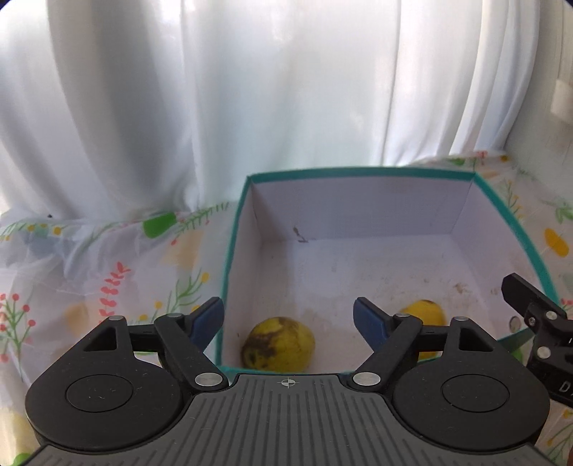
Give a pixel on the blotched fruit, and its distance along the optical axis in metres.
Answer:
[278,343], 0.205 metres

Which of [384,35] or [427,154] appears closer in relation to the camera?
[384,35]

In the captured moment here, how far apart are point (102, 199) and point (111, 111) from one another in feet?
0.469

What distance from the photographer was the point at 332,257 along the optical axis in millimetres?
334

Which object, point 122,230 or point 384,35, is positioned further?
point 122,230

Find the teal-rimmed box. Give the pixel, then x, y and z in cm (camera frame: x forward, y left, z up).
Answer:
(358, 171), at (28.4, -7.9, 7.2)

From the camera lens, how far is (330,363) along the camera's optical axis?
240 mm

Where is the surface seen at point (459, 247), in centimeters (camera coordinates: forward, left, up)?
(32.4, -24.6, -1.6)

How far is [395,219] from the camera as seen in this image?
12.93 inches

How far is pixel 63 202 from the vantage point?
0.330 meters

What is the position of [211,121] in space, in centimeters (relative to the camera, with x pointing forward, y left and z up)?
(31.2, 9.6, 14.7)

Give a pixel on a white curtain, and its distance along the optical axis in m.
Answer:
[250, 89], 0.307 m

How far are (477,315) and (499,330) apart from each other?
0.119 ft

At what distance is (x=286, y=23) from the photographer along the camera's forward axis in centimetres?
25.3

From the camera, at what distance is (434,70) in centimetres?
33.3

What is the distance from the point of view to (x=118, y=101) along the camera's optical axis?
253 millimetres

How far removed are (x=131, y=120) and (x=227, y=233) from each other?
0.209 metres

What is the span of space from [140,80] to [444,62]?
1.514ft

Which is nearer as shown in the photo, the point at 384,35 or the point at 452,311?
the point at 452,311

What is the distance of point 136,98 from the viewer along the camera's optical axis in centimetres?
26.4
